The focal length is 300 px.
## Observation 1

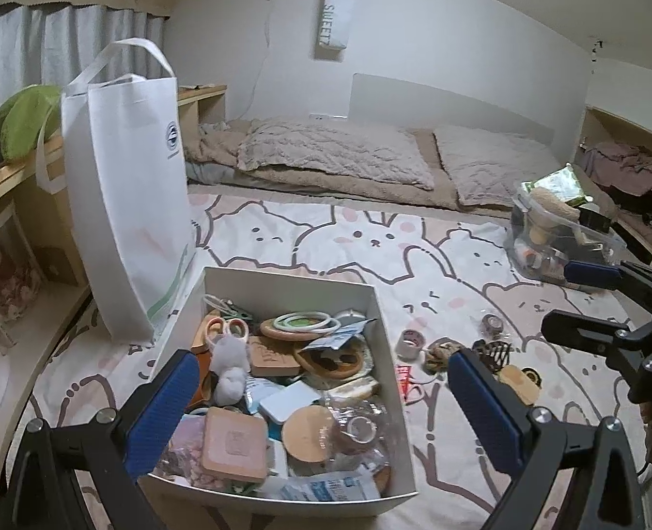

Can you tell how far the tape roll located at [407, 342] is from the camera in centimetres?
48.4
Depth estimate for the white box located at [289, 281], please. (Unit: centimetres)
43.7
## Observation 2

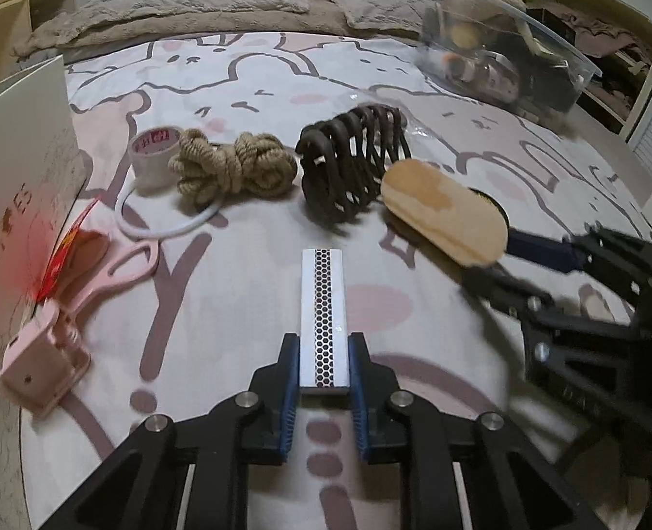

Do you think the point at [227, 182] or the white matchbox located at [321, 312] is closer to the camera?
white matchbox located at [321, 312]
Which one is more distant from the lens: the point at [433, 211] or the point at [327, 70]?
point at [327, 70]
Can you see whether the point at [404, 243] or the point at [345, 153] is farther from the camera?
point at [404, 243]
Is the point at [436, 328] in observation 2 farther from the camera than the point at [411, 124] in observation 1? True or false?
false
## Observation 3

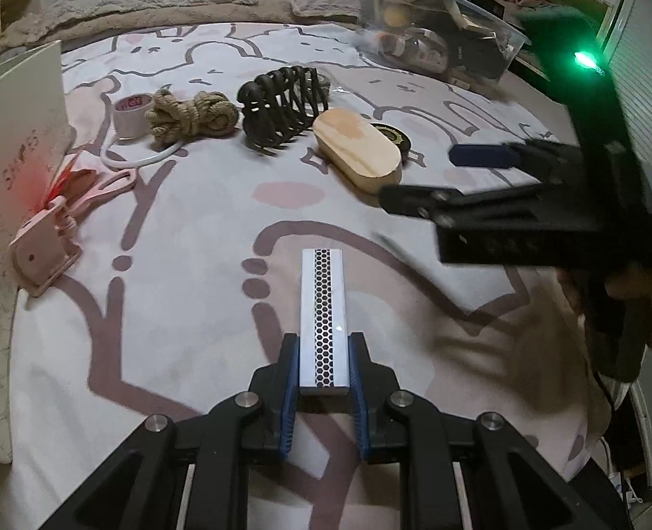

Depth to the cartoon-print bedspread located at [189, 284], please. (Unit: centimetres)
14.2
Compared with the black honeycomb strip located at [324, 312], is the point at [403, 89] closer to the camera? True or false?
false
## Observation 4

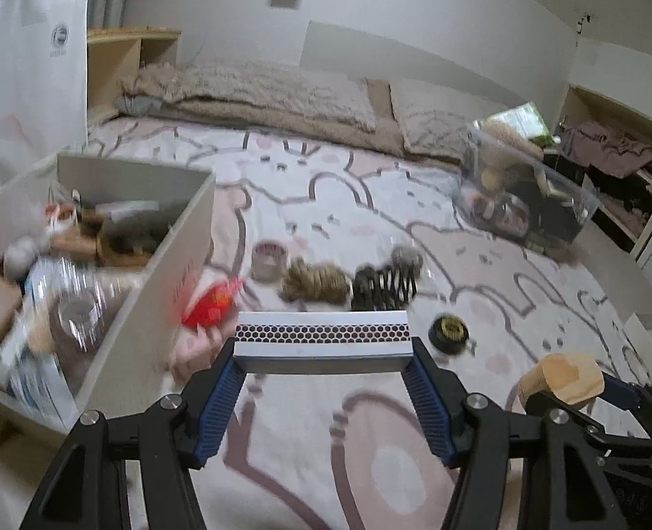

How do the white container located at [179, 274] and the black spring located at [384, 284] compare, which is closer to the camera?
white container
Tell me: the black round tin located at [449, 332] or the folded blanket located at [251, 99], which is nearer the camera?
black round tin
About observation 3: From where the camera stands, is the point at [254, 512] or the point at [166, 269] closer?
point at [254, 512]
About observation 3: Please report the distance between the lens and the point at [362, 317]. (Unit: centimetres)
14.9
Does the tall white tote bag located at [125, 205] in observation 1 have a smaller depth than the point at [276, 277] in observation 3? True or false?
false
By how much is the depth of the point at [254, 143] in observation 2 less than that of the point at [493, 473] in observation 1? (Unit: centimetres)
12.1
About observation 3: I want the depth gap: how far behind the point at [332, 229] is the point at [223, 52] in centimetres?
19.2
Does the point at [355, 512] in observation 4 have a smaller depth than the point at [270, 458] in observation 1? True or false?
true
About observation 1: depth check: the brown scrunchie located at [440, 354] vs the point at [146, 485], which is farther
brown scrunchie located at [440, 354]
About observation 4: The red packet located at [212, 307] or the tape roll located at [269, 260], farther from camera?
tape roll
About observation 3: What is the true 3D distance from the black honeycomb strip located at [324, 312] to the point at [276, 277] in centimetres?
4.4
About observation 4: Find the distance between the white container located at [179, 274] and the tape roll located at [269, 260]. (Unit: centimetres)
11.7
